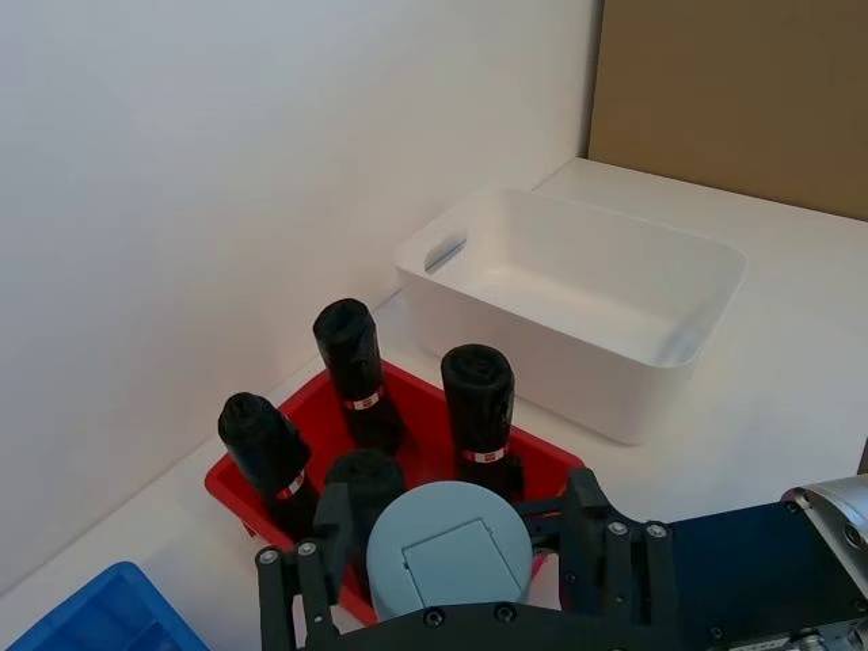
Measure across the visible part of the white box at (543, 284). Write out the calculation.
Real size ≈ 31.1 cm
Opposite edges: (422, 229), (699, 355)
Size in pixels = √((699 - 422)² + (355 - 229)²) = 304 px
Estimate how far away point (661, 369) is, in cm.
39.5
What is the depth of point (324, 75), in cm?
47.9
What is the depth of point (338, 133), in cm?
51.6
